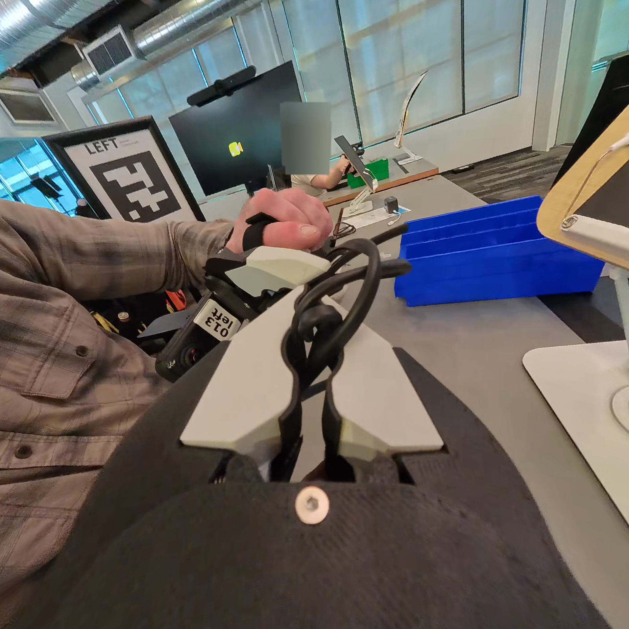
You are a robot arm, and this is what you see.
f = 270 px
As far as I can tell, the point at (542, 445) is 26 cm from the camera.
The camera depth at the point at (538, 129) is 400 cm.
Of the point at (509, 141) and the point at (456, 342), the shallower in depth is the point at (456, 342).
